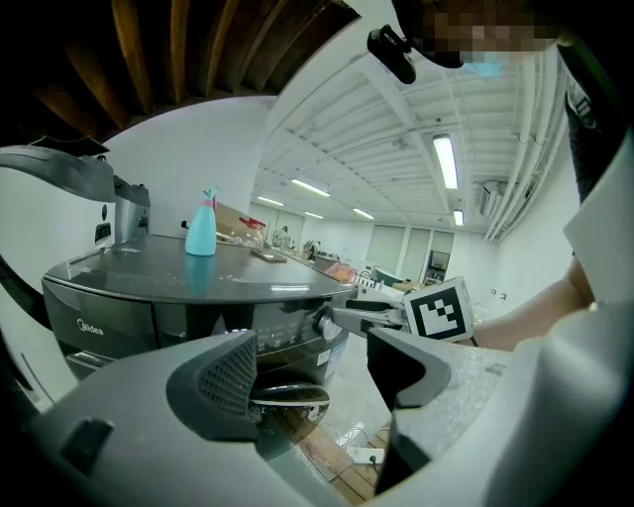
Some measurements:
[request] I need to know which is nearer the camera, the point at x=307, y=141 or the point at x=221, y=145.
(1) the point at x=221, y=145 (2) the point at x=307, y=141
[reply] (1)
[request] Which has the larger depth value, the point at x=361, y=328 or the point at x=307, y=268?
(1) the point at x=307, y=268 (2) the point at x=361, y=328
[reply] (1)
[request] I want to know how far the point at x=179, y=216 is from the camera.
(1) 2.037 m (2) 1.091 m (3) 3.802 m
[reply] (2)
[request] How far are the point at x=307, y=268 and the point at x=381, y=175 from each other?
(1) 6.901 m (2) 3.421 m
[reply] (2)
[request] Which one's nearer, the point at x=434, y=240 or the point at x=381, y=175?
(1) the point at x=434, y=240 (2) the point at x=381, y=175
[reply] (2)
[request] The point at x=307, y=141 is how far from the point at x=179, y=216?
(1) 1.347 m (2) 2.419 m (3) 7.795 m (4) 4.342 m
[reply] (2)
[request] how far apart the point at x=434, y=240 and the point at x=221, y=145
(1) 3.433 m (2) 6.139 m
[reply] (2)
